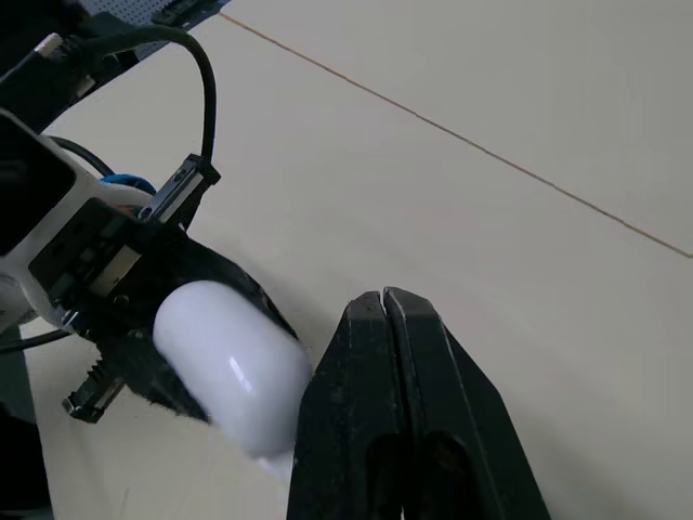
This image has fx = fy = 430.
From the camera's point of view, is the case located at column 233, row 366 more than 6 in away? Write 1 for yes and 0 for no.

0

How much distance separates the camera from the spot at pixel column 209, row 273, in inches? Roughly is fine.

6 in.

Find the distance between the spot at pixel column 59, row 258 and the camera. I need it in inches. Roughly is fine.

6 in.

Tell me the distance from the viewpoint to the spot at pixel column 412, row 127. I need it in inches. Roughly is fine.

15 in.

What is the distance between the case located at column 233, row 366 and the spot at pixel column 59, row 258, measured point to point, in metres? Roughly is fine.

0.09 m.

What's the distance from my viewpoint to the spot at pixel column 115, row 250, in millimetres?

147 mm.

